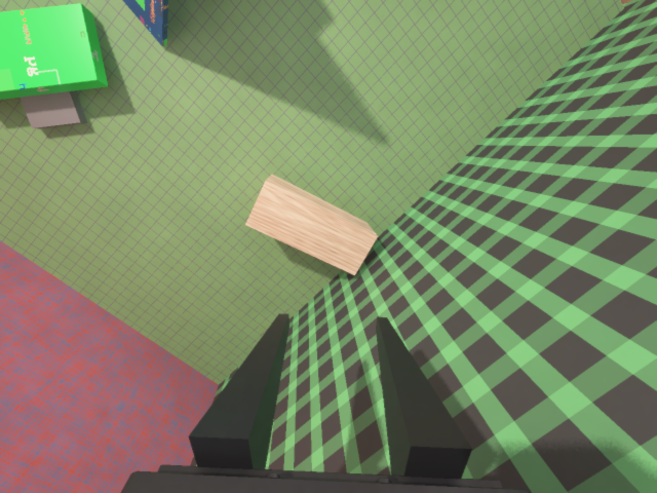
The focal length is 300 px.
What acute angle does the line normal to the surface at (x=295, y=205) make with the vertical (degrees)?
About 0 deg.

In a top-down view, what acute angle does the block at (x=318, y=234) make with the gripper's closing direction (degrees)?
About 27 deg.

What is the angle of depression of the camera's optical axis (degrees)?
About 71 deg.

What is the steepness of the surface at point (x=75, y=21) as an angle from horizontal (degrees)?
About 12 deg.

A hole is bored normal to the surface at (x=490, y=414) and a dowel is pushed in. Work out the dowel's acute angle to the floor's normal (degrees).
About 90 deg.

